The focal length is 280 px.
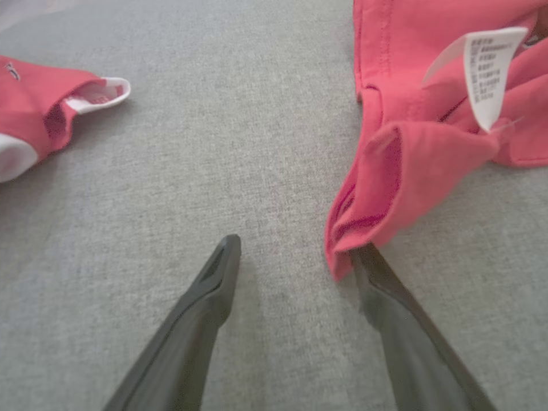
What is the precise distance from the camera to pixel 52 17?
0.878 ft

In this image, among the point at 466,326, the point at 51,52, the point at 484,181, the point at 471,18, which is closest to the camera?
the point at 466,326

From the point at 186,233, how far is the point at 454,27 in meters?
0.181

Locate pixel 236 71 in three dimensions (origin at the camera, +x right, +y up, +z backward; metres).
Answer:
(-0.023, 0.083, -0.177)

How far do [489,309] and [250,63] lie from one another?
18.2 cm

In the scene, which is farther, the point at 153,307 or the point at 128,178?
the point at 128,178

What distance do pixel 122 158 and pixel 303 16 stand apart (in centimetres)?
18.0

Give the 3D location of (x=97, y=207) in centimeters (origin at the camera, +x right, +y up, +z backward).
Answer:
(-7.6, -0.1, -12.4)

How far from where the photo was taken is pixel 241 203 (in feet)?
0.398

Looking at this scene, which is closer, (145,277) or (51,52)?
(145,277)

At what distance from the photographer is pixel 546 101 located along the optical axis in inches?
4.70

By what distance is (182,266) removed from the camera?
0.108 metres

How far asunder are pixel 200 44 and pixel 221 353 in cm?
20.0

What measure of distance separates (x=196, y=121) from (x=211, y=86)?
0.032m

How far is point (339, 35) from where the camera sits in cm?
20.1

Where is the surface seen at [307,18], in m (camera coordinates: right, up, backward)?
(0.027, 0.147, -0.221)

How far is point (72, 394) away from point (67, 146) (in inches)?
4.48

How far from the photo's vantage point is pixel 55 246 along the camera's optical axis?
115 mm

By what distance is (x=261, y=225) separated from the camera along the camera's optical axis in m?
0.115

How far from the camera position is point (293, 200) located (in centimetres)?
12.1

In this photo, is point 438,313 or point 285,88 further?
point 285,88

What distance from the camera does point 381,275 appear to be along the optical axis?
7.9cm

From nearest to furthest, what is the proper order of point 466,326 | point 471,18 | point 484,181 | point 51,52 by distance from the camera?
point 466,326
point 484,181
point 471,18
point 51,52
